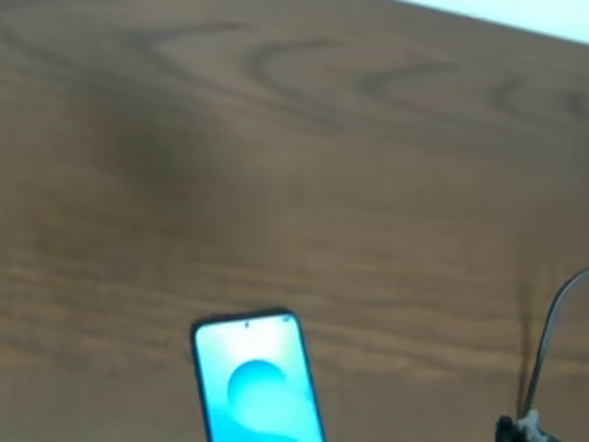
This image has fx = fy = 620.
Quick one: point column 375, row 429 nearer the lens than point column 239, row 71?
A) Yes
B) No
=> A
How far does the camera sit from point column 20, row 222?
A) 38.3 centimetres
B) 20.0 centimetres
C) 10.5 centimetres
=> A
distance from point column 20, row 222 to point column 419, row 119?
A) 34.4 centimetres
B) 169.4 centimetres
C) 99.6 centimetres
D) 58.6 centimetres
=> A
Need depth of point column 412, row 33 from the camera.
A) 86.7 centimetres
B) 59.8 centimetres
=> B
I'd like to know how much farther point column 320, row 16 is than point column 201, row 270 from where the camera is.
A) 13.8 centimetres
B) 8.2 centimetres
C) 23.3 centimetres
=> A
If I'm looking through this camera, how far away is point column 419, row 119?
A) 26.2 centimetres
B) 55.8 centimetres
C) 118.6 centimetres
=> B
